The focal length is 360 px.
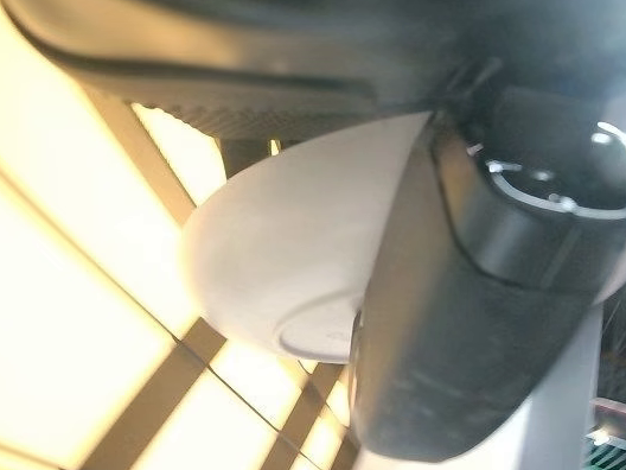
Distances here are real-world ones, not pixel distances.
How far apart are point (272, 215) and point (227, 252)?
0.051 feet

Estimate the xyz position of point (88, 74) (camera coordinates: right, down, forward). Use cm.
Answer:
(-3.7, -2.7, 6.5)

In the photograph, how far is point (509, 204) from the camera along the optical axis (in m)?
0.044

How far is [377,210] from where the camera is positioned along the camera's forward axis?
6.5 cm

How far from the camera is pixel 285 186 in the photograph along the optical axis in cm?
7.0

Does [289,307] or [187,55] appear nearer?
[187,55]

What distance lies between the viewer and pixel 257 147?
7.4cm

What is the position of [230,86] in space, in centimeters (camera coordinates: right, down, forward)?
(-1.3, -2.4, 6.0)

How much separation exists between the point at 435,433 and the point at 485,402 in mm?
17

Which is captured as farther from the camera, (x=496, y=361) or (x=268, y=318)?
(x=268, y=318)

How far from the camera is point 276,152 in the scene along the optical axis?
7.4cm

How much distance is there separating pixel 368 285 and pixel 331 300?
0.035 feet

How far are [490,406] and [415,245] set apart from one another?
0.036 meters

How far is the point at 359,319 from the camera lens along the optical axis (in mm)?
82

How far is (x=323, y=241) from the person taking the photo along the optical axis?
0.072 meters

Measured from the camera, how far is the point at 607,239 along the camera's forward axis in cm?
4.5

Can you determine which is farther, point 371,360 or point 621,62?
point 371,360

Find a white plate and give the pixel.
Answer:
[285, 260]
